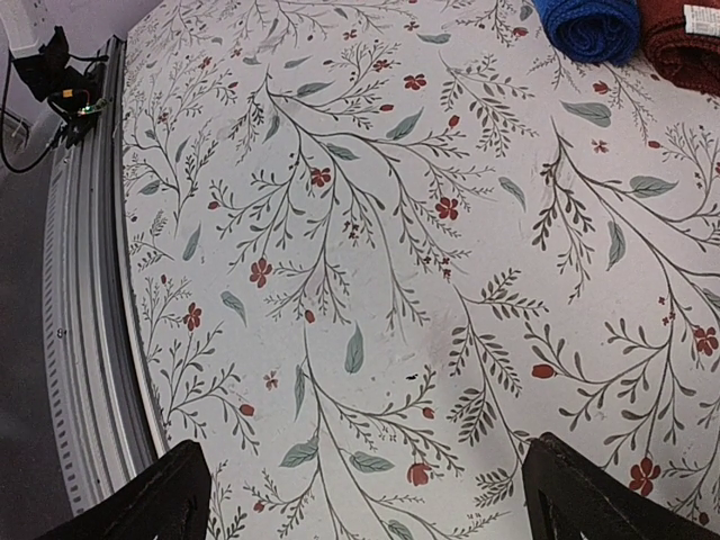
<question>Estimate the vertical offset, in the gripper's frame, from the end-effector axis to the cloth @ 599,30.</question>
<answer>up by 14.7 centimeters</answer>
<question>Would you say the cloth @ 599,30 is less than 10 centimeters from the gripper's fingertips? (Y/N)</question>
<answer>N</answer>
